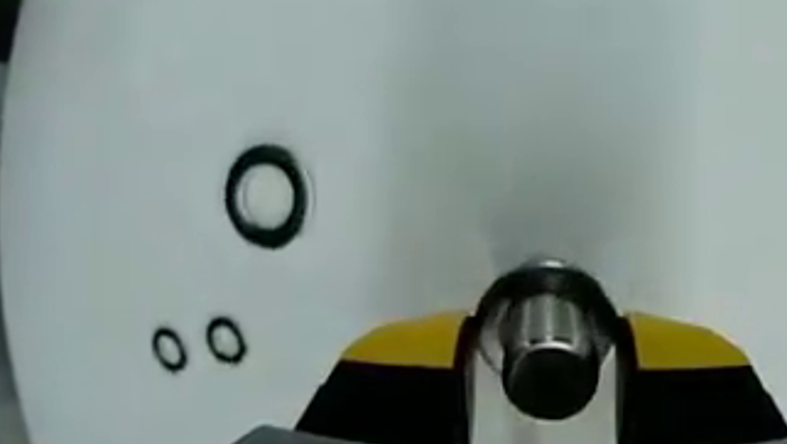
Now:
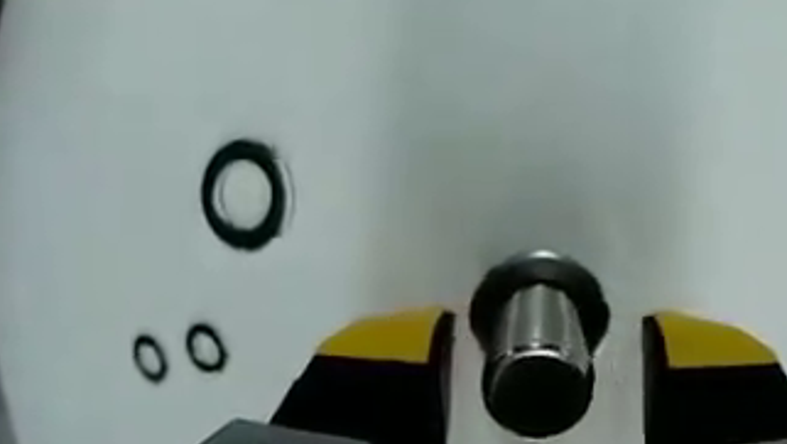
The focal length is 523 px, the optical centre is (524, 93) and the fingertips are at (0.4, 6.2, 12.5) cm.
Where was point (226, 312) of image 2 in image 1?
[247, 307]
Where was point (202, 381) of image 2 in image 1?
[221, 371]
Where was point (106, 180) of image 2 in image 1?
[126, 179]
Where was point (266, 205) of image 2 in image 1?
[288, 207]
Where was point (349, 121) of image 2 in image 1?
[366, 131]
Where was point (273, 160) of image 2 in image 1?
[295, 165]
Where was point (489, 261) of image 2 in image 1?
[499, 267]
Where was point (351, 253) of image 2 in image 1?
[365, 253]
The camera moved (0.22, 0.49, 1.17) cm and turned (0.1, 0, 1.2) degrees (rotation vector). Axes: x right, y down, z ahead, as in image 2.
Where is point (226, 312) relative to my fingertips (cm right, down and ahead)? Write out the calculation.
Same point in image 1: (247, 307)
Lens distortion: too large to triangulate
Estimated depth ≈ 13.7 cm
Right of the camera ≈ -9.6 cm
Down from the camera ≈ 7.0 cm
Offset = (right, down, depth) - fingertips = (-9.6, 7.0, 13.7) - (0.4, 6.2, 12.5) = (-10.0, 0.8, 1.2) cm
Is that point where the fingertips would close? no
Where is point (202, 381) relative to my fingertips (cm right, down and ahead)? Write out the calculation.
Same point in image 1: (221, 371)
Lens distortion: too large to triangulate
Estimated depth ≈ 13.3 cm
Right of the camera ≈ -11.0 cm
Down from the camera ≈ 9.8 cm
Offset = (right, down, depth) - fingertips = (-11.0, 9.8, 13.3) - (0.4, 6.2, 12.5) = (-11.4, 3.6, 0.8) cm
Is that point where the fingertips would close? no
